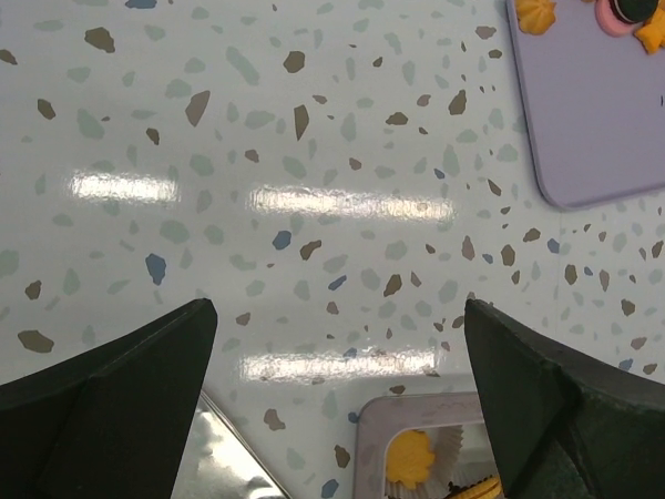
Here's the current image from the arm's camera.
<question>Which side of the pink cookie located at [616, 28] is the pleated paper cup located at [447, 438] on, left or right?</question>
<answer>left</answer>
<question>If you covered the half of the photo that doesn't show the pleated paper cup, which half would stay visible, right or left?</question>
<answer>right</answer>
<question>In the camera's view, which direction should the gripper travel to reach the pink cookie, left or right?</question>
<answer>right</answer>
<question>If the image were displayed upside down on a monitor, which of the pleated paper cup or the pink cookie would a viewer see further up the screen?</question>
<answer>the pleated paper cup</answer>
